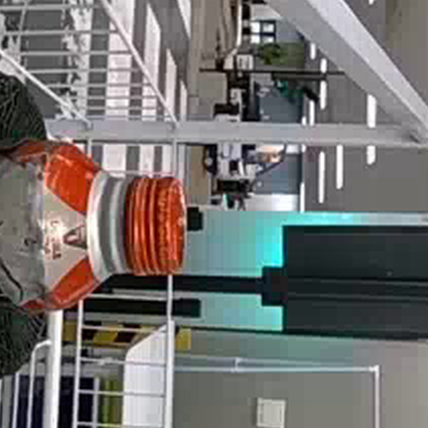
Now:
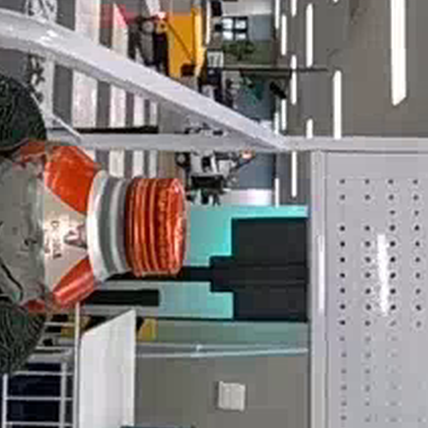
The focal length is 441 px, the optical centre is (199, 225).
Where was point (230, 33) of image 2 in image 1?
[257, 37]
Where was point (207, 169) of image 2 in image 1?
[235, 173]
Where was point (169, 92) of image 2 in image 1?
[365, 44]
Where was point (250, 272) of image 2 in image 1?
[300, 285]
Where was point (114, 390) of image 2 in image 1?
[155, 408]
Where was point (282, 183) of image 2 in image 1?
[309, 188]
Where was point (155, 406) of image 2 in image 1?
[189, 421]
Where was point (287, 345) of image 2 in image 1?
[331, 361]
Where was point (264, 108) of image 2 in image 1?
[293, 112]
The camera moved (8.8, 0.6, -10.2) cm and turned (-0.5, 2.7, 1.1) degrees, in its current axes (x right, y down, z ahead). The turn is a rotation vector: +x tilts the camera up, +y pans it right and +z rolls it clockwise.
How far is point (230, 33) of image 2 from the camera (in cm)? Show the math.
In image 1: (257, 37)
Lens distortion: small
Corrected for the turn = (257, 37) rotated by (0.5, -2.7, -1.1) degrees = (233, 32)
Parallax in x = 233 − 230 = 3 px, too small to triangulate
Depth by eye ≈ 818.5 cm
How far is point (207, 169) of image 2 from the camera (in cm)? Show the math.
In image 1: (235, 173)
Lens distortion: small
Corrected for the turn = (235, 173) rotated by (0.5, -2.7, -1.1) degrees = (213, 169)
Parallax in x = 213 − 207 = 6 px, too small to triangulate
Depth by eye ≈ 786.0 cm
